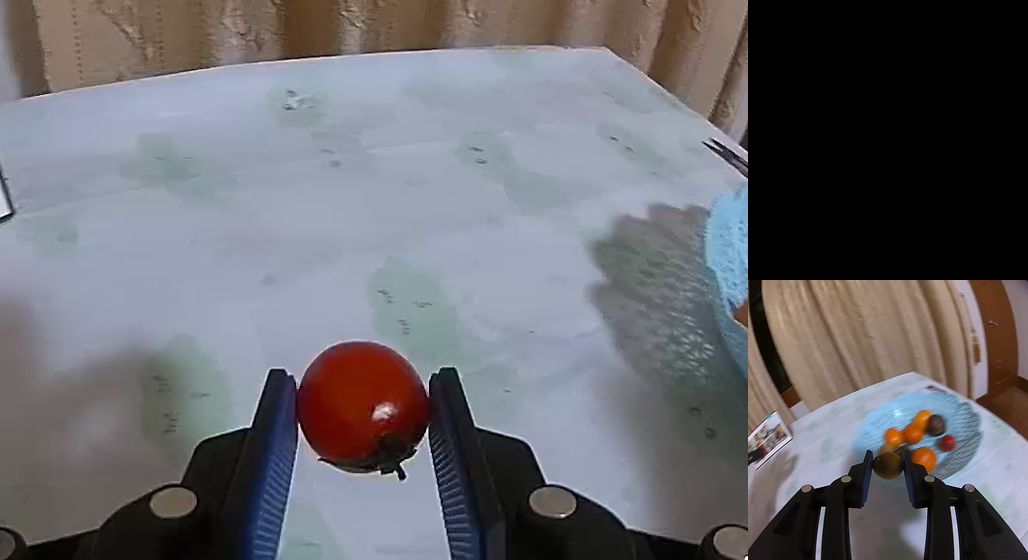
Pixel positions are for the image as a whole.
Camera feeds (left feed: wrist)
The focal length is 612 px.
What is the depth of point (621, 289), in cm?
33.4
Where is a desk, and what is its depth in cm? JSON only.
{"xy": [172, 223], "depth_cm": 34.6}
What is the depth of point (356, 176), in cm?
39.5
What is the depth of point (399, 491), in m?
0.233
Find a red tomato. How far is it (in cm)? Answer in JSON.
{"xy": [365, 408], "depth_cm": 11.3}
